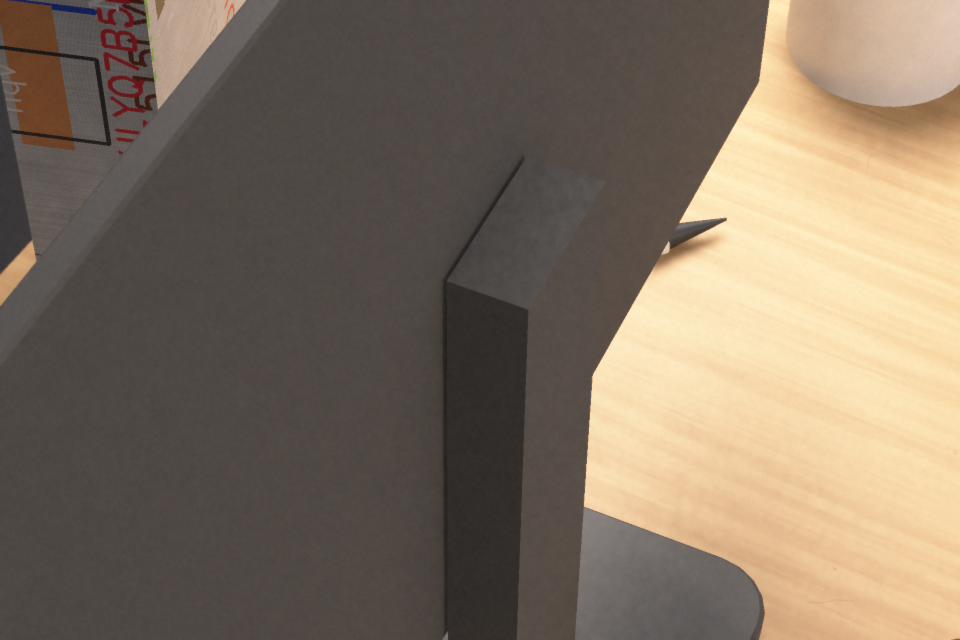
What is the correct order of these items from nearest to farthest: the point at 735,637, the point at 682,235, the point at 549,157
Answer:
the point at 549,157, the point at 735,637, the point at 682,235

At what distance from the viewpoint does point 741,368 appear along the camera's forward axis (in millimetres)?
1015

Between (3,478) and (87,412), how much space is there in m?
0.03

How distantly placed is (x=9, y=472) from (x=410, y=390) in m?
0.23

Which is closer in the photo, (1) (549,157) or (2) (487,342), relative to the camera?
(2) (487,342)

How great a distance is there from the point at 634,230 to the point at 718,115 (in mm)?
91

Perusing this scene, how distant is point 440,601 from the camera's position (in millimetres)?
782

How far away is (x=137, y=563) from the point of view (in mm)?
528

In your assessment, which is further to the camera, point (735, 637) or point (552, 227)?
point (735, 637)

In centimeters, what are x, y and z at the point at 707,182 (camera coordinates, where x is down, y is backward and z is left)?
(-6.3, -108.8, -10.4)

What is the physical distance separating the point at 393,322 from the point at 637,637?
1.012 ft

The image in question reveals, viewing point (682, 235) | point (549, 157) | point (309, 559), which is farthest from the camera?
point (682, 235)

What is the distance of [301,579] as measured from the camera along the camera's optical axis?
640mm

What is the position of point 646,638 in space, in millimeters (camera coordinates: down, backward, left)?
(121, -912, -63)

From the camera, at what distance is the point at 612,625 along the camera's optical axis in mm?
916

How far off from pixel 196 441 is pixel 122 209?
89mm

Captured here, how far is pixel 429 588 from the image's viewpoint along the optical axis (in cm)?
76.4

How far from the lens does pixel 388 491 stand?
68.7 centimetres

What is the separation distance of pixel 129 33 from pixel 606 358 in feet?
1.03

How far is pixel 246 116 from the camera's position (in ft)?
1.65

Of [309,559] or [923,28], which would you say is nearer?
[309,559]

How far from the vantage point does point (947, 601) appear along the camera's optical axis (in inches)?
36.87

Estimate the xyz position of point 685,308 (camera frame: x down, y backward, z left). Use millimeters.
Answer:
(-5, -1037, -89)
